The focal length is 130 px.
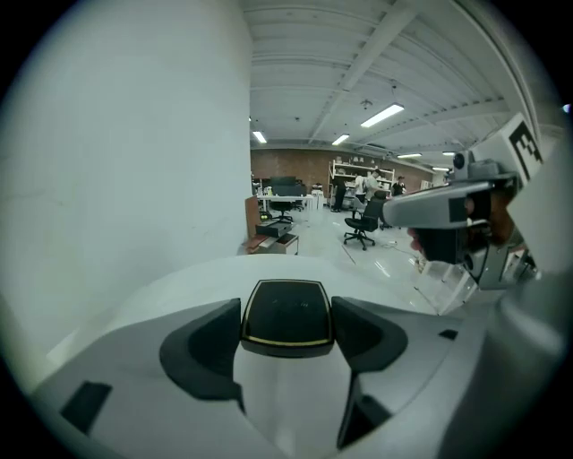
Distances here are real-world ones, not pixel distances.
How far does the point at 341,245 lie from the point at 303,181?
3282 mm

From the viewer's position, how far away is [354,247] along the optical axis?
2.511 metres

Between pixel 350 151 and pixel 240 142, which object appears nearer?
pixel 240 142

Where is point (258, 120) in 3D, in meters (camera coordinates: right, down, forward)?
(-0.800, -3.202, 3.174)

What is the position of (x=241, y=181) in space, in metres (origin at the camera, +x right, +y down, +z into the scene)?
(-0.367, -0.416, 1.033)

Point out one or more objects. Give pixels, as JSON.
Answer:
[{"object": "black compact", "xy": [287, 308]}]

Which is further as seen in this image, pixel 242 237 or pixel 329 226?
pixel 329 226

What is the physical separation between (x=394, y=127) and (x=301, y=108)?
269.2cm

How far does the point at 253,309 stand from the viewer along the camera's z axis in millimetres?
99

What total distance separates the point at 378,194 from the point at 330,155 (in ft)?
10.244

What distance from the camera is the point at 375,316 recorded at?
0.215ft

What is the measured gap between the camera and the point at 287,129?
152.91 inches

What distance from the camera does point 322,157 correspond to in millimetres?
4681

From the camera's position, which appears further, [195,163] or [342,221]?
[342,221]

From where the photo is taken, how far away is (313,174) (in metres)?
4.894

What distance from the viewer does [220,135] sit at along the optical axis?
2.072ft

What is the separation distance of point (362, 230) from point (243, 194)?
241.9 cm

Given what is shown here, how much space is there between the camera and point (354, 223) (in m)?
2.571
